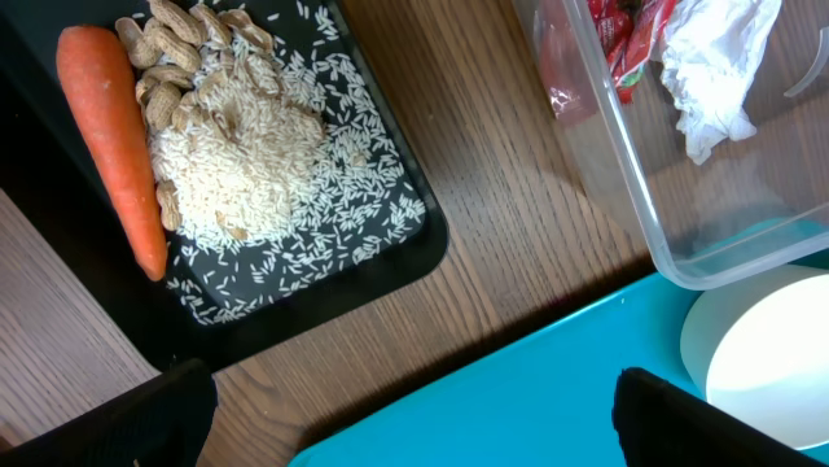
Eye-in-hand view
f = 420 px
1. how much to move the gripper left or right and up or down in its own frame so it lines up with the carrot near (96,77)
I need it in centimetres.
left: 15.2, up: 5.2
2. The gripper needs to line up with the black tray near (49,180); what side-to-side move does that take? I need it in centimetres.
left: 19.7
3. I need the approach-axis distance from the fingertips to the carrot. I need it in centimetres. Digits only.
14.0
